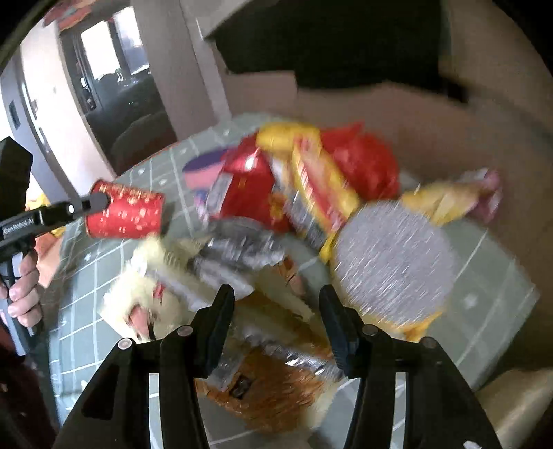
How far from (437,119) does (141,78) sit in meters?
1.399

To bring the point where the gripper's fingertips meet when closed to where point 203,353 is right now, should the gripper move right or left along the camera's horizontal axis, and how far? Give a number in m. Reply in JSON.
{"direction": "left", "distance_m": 0.027}

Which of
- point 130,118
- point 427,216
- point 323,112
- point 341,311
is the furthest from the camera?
point 130,118

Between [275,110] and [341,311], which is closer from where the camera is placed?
[341,311]

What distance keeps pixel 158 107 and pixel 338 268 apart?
4.171 ft

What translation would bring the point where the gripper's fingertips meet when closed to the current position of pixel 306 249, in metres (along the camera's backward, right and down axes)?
(-0.038, 0.024, -0.025)

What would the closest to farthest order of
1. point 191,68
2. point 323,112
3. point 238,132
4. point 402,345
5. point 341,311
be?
point 402,345 → point 341,311 → point 323,112 → point 238,132 → point 191,68

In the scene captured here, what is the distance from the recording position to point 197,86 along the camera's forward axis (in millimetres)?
618

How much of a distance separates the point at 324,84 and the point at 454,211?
0.792 ft

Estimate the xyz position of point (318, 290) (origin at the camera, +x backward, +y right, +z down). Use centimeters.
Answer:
(-14.2, 3.0, 3.9)

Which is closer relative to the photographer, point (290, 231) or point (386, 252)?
point (386, 252)

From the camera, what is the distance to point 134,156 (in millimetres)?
1045

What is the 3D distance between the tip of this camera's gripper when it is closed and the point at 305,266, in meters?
0.037

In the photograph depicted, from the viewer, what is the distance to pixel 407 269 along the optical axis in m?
0.121

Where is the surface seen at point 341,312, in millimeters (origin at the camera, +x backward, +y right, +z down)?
(-84, 28, 33)

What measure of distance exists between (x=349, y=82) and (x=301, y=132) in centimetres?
14.5

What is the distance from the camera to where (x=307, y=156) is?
0.151m

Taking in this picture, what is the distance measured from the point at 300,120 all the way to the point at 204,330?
0.386m

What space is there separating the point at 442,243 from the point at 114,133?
158.2 cm

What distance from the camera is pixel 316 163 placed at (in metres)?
0.153

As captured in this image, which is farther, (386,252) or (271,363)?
(386,252)

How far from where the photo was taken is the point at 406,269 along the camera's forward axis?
0.121 metres

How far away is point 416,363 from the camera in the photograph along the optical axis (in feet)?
0.180

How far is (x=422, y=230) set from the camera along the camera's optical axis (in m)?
0.135

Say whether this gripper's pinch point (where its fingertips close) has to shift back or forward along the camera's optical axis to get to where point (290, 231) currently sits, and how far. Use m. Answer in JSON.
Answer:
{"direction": "forward", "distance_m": 0.051}

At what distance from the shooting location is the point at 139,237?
20.2 cm

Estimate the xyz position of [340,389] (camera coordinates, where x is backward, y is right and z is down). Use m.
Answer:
(-0.095, 0.038, 0.089)
